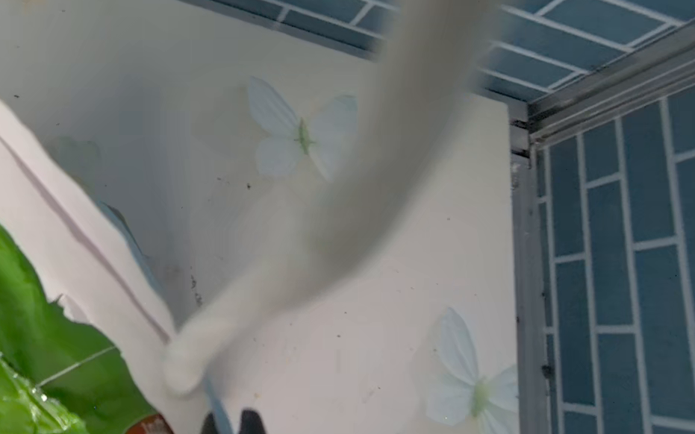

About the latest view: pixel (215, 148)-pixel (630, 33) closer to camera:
pixel (215, 148)
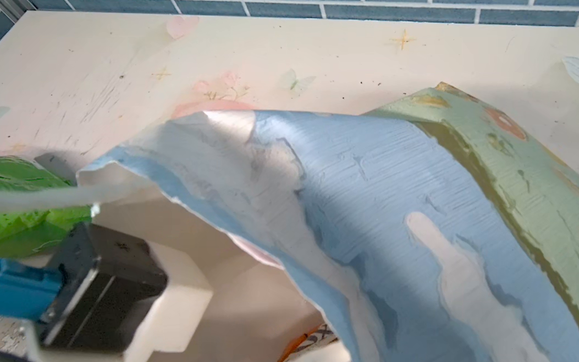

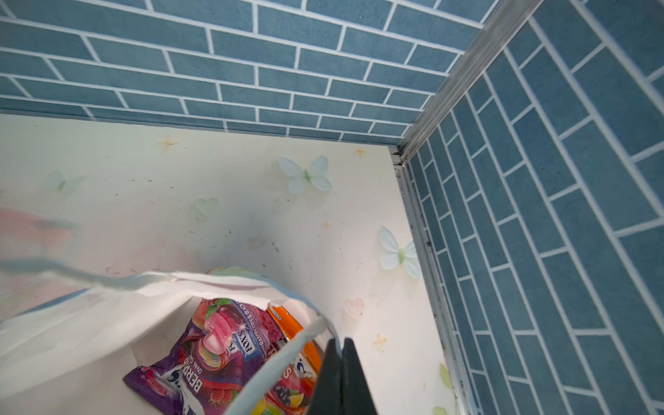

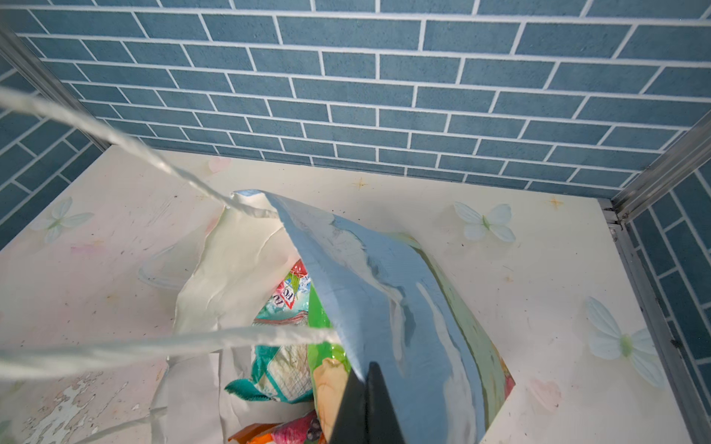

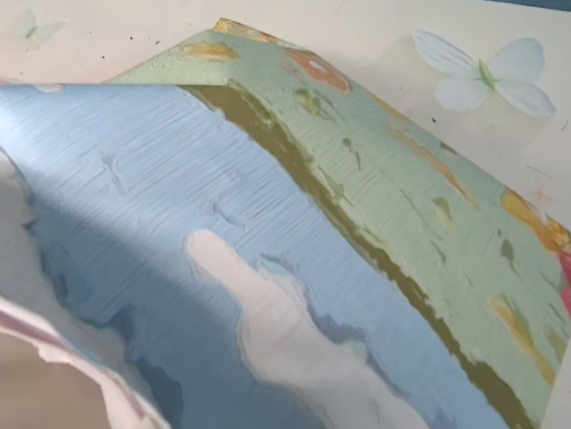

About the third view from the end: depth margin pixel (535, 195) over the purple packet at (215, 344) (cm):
10.9
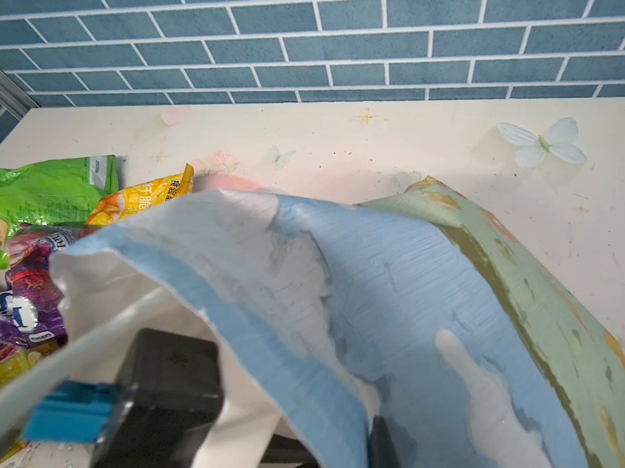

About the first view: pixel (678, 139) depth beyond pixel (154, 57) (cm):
11.5
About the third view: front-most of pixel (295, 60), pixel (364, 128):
pixel (295, 60)
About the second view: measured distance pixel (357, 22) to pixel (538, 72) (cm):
23.2
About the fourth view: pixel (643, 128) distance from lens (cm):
37.5
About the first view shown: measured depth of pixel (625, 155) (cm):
52.4
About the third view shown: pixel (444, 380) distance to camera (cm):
39.5
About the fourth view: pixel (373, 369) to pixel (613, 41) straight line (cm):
46.4
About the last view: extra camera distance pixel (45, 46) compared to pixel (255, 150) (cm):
10.3
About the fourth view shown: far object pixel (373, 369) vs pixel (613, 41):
pixel (613, 41)
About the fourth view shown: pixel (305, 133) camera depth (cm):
51.7
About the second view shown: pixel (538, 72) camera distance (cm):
36.8
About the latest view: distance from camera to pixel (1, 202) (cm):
43.4
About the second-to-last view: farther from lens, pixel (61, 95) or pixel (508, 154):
pixel (508, 154)
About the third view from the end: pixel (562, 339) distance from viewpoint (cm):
33.9
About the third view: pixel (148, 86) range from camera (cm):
36.7
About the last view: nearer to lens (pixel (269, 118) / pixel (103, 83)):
pixel (269, 118)
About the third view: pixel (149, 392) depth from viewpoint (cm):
22.8
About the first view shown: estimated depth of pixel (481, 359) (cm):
46.8
